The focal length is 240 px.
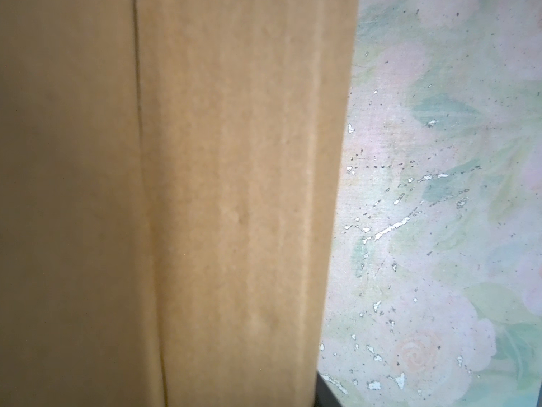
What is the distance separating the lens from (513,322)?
0.805 feet

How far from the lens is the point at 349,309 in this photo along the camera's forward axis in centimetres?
23.6

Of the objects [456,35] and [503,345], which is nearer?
[456,35]

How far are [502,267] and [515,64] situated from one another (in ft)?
0.50

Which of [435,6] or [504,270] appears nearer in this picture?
[435,6]

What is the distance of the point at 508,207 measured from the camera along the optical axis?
9.30 inches

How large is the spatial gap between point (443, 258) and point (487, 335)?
0.268 ft

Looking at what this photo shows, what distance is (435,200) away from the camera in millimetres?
232

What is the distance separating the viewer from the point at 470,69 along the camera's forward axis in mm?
225

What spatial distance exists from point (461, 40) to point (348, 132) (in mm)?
100

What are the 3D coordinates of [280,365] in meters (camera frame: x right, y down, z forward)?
(0.002, 0.037, 0.058)

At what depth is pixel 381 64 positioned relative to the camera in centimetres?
22.0

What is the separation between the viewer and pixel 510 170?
23.4cm

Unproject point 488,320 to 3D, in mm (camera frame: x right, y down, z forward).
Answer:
(194, 100, 244)

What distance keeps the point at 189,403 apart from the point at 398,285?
0.23 m

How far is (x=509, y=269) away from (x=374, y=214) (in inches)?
4.87

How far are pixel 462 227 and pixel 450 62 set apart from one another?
0.410 feet

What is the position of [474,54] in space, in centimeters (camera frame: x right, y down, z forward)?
(15.3, -10.6, 22.5)

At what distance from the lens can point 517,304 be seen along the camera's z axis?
0.24 m

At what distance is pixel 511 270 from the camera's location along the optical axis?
241 mm
